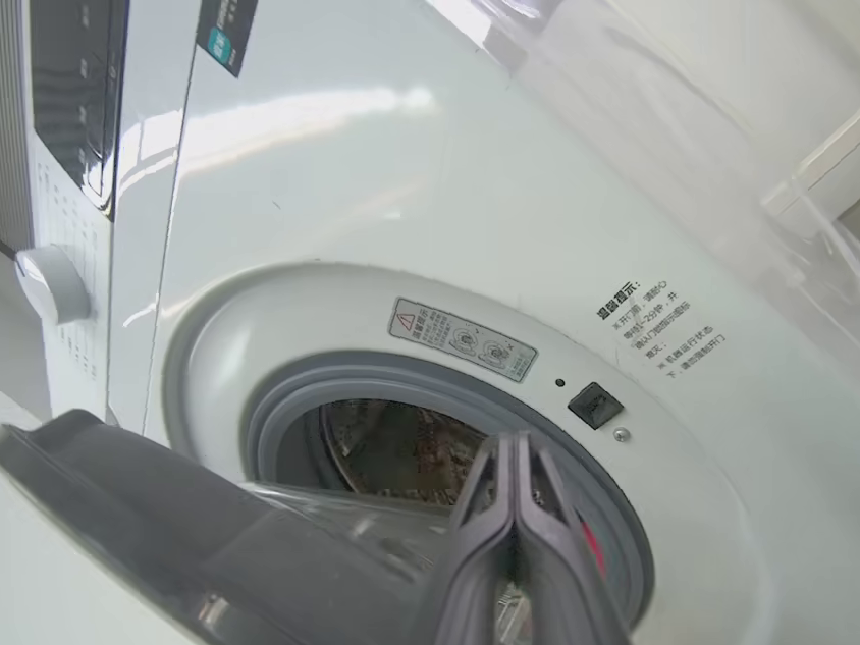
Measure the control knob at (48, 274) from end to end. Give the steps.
Real size ≈ 5.2 cm
Edge pixels: (34, 247), (72, 322)
Apparent size = √((72 − 34)² + (322 − 247)²) = 84 px
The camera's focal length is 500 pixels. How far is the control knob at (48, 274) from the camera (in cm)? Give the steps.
Distance from the camera = focal length × real size ÷ apparent size = 500 × 5.2 ÷ 84 = 31.0 cm
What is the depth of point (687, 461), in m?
0.258
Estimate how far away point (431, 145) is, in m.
0.192
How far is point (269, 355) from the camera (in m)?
0.315
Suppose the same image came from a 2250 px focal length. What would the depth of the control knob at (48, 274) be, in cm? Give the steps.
Distance from the camera = focal length × real size ÷ apparent size = 2250 × 5.2 ÷ 84 = 139.3 cm
